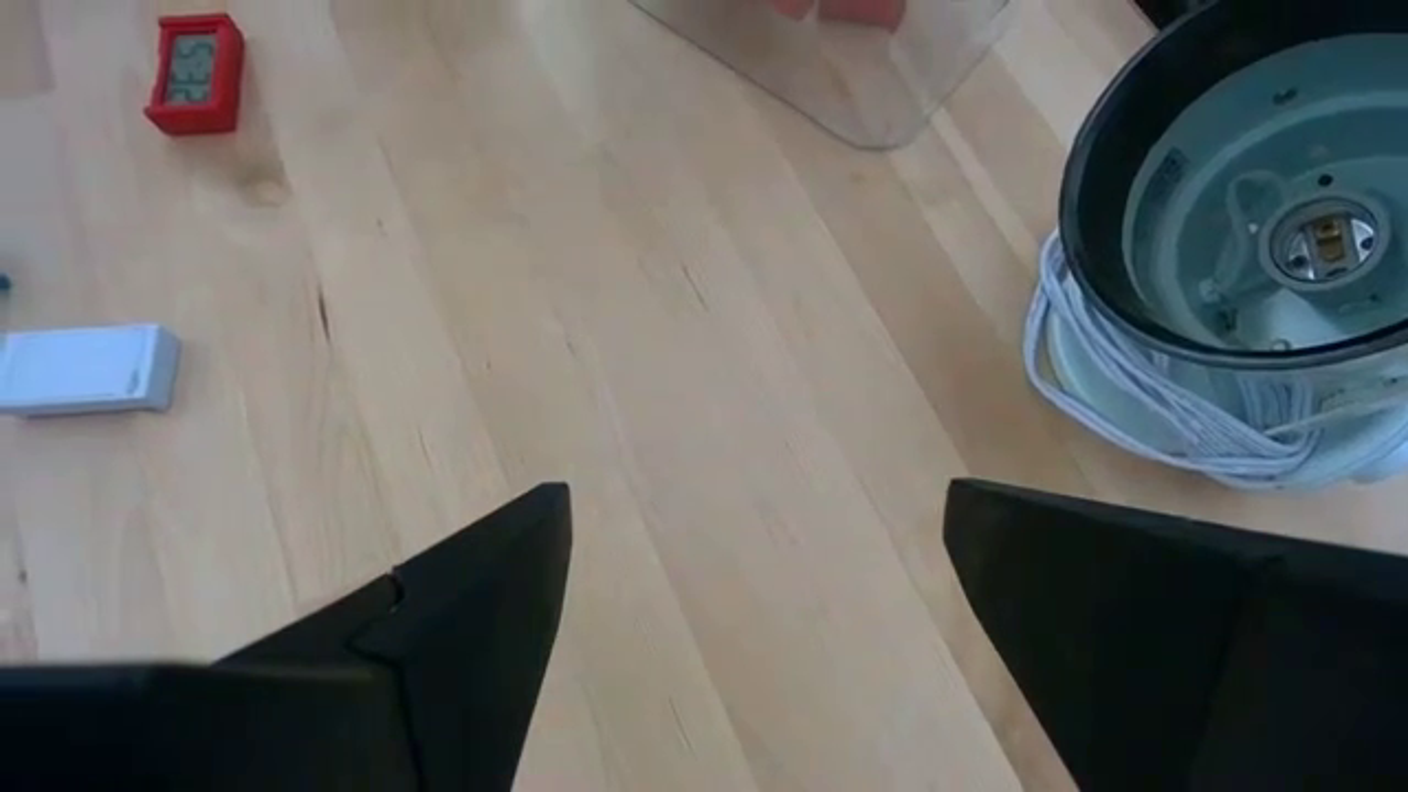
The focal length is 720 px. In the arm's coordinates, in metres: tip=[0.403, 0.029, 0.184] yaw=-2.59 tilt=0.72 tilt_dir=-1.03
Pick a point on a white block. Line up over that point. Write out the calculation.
White block: pixel (80, 370)
Where the gripper would land: (725, 610)
Offset right in the image ≈ -0.275 m
Offset up in the image ≈ 0.094 m
Image right, in the arm's axes = (cos(yaw), sin(yaw)) = (cos(-2.59), sin(-2.59)) = (-0.852, -0.524)
Image up, in the arm's axes = (-sin(yaw), cos(yaw)) = (0.524, -0.852)
Move = offset right × image right + offset up × image up = -0.275 × (-0.852, -0.524) + 0.094 × (0.524, -0.852) = (0.284, 0.064) m
Target = tip + move = (0.403, 0.029) + (0.284, 0.064) = (0.687, 0.093) m
Length of the move = √(0.284² + 0.064²) = 0.291 m
Lined up before moving (within 0.02 m)? 0.291 ≥ 0.02, so no
